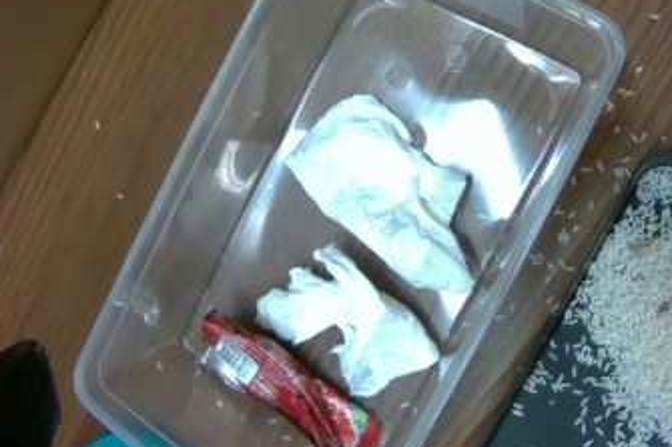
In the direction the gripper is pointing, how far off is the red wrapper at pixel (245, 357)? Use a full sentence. In the gripper's forward direction, the gap from the tips to the red wrapper at pixel (245, 357) measures 0.247 metres.
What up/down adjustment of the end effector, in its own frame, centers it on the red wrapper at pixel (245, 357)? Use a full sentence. The up/down offset of the red wrapper at pixel (245, 357) from the tool axis, in the gripper's own frame, is 0.226 metres down.
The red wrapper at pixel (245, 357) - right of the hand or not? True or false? false
